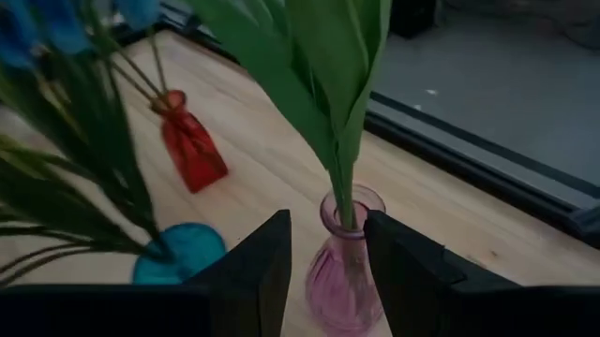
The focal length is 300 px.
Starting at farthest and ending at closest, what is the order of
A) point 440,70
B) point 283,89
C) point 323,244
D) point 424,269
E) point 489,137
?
point 440,70, point 489,137, point 323,244, point 283,89, point 424,269

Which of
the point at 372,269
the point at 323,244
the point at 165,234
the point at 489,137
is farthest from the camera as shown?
the point at 489,137

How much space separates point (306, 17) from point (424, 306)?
0.298 feet

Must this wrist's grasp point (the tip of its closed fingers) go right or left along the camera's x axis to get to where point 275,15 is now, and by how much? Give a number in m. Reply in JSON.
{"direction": "left", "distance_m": 0.021}

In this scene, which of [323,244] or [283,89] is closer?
[283,89]

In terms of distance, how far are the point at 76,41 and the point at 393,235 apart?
5.32 inches

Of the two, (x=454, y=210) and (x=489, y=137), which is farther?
(x=489, y=137)

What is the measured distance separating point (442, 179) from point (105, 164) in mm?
324

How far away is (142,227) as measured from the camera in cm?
19.0

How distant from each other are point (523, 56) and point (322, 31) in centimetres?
243.0

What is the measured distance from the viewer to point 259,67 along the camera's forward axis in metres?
0.117

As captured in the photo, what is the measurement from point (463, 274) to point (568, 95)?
222.8 cm

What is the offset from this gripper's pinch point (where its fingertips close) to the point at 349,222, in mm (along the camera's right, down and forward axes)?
(13, 8, 48)

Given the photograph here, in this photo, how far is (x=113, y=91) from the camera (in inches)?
6.08

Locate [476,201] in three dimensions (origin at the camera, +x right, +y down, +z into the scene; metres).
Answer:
(0.187, 0.034, 0.327)

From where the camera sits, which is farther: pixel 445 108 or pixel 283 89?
pixel 445 108

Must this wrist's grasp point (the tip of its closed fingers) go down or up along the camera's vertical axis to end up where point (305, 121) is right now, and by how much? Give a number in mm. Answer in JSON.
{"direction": "up", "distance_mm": 39}

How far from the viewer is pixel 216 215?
33.8 cm

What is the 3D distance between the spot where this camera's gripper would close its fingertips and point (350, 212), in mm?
47

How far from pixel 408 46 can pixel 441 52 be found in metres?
0.224

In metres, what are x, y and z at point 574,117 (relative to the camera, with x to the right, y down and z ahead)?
(1.417, -0.278, 1.581)

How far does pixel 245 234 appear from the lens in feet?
1.051

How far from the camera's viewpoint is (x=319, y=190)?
350mm

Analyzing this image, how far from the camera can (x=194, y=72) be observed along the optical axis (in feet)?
1.752

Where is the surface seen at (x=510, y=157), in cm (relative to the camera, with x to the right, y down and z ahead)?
(98.6, -6.1, 144.1)

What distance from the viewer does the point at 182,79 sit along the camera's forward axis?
52.3cm

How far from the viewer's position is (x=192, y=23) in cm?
59.6
